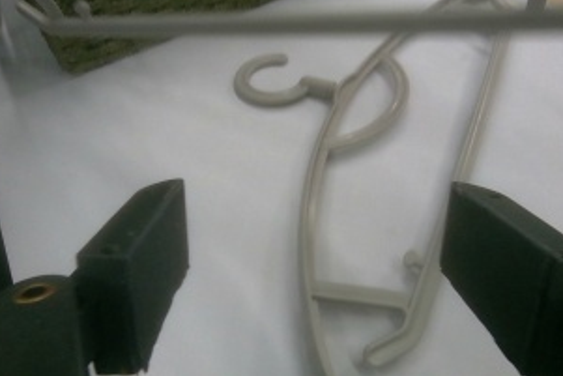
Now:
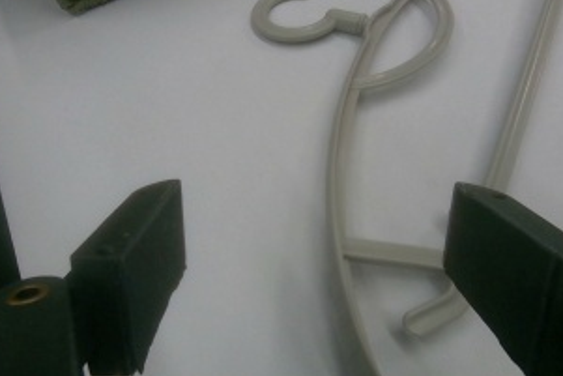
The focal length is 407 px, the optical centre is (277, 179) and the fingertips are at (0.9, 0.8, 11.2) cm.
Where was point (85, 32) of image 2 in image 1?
[83, 91]
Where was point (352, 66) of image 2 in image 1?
[322, 127]
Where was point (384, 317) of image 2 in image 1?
[347, 350]
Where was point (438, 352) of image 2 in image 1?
out of view
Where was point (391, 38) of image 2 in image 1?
[357, 102]
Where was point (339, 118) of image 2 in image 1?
[311, 172]
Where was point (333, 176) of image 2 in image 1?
[304, 226]
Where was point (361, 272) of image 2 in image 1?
[328, 311]
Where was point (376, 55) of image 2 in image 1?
[344, 117]
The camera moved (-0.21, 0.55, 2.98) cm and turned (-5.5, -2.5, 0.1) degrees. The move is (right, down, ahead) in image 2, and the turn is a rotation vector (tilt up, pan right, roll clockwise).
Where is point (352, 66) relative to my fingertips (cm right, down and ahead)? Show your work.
Same point in image 1: (322, 127)
Lens distortion: small
Without the rotation = (322, 127) rotated by (5.5, 2.5, -0.1) degrees = (341, 86)
Shift in y = 86 − 66 = 20 px
Pixels from centre = 86 − 179 = -93 px
Depth = (focal length × move down − pixels from centre × move ahead) ÷ shift = (407 × 0.55 − (-93) × 2.98) ÷ 20 = (223.85 − (-277.14)) ÷ 20 = 500.99 ÷ 20 = 25.0 cm
Right of the camera = (x − centre x) × depth ÷ focal length = (352 − 277) × 25.0 ÷ 407 = 4.6 cm
Down from the camera = (y − centre y) × depth ÷ focal length = (66 − 179) × 25.0 ÷ 407 = -6.9 cm
Offset = (right, down, depth) − fingertips = (4.6, -6.9, 25.0) − (0.9, 0.8, 11.2) = (3.7, -7.7, 13.8) cm
If I closed now, would that point be between the fingertips? no
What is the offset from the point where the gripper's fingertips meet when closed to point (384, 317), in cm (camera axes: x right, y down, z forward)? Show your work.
Same point in image 1: (347, 350)
Lens distortion: small
Without the rotation = (347, 350) rotated by (5.5, 2.5, -0.1) degrees = (363, 307)
Shift in x = 363 − 384 = -21 px
Pixels from centre = 363 − 277 = 86 px
Depth = (focal length × move right − pixels from centre × move ahead) ÷ shift = (407 × (-0.21) − 86 × 2.98) ÷ (-21) = (-85.47 − 256.28) ÷ (-21) = -341.75 ÷ (-21) = 16.3 cm
Right of the camera = (x − centre x) × depth ÷ focal length = (384 − 277) × 16.3 ÷ 407 = 4.3 cm
Down from the camera = (y − centre y) × depth ÷ focal length = (317 − 179) × 16.3 ÷ 407 = 5.5 cm
Offset = (right, down, depth) − fingertips = (4.3, 5.5, 16.3) − (0.9, 0.8, 11.2) = (3.4, 4.7, 5.1) cm
If I closed now, would that point be between the fingertips? no
